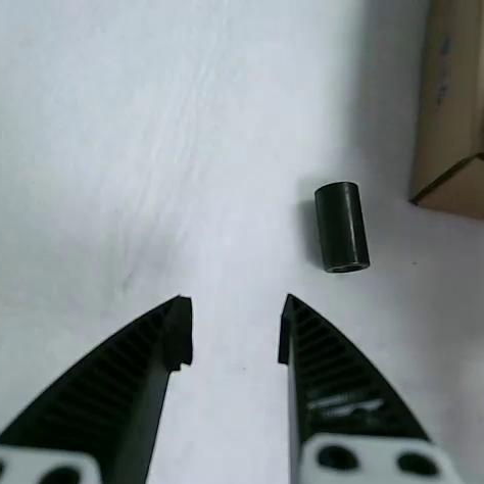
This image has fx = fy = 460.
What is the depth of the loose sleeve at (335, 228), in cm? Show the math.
Actual size: about 1.9 cm
Endpoints: (316, 231), (364, 224)
Size in the image = sqrt((364 - 316)^2 + (231 - 224)^2) = 49 px
Depth = focal length * actual size / size in the image = 460 * 1.9 / 49 = 17.8 cm
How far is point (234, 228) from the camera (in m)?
0.20
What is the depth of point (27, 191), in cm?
20.7
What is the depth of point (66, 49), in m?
0.23
